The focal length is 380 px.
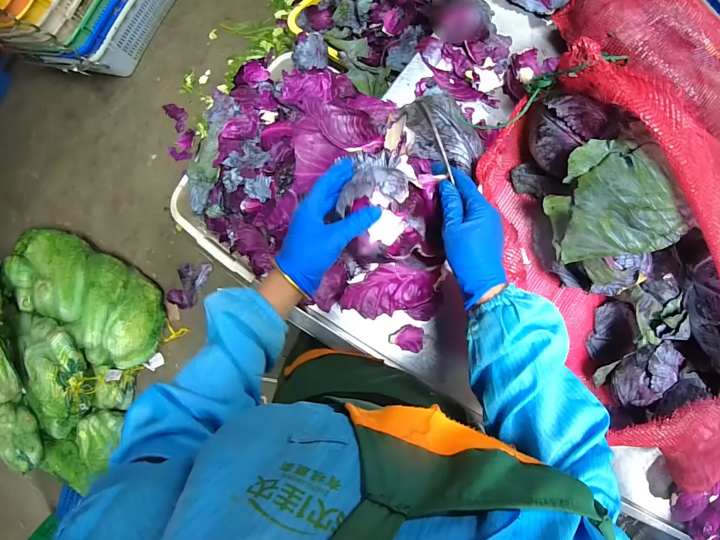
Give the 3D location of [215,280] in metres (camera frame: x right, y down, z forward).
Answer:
(-0.503, 0.030, 1.252)

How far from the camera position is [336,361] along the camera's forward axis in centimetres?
47.0

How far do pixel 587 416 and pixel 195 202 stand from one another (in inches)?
40.44

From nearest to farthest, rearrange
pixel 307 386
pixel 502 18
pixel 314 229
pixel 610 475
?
pixel 610 475, pixel 314 229, pixel 307 386, pixel 502 18

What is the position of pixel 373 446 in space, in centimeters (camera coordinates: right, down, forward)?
(0.8, 10.4, 20.5)

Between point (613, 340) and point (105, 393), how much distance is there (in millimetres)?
1557

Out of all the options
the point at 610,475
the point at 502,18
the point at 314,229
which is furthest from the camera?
the point at 502,18

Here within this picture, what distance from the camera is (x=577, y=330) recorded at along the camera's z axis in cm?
51.1

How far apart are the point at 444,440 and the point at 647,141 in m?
0.376

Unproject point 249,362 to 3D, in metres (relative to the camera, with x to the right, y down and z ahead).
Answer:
(-0.111, 0.091, 0.356)

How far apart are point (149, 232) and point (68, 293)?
0.406 meters

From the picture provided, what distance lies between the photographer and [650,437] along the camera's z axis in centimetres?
37.9

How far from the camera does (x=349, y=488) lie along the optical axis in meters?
0.174

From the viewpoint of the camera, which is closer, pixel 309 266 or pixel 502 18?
pixel 309 266

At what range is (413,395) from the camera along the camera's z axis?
0.401 meters

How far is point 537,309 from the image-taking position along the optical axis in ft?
1.119

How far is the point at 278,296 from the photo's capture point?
1.227ft

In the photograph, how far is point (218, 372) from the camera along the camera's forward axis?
0.335 meters

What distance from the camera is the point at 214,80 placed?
47.52 inches

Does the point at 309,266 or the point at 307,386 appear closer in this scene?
the point at 309,266

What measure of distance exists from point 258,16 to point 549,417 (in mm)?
1534

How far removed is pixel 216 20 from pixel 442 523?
5.242 feet

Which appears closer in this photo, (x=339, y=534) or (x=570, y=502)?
(x=339, y=534)
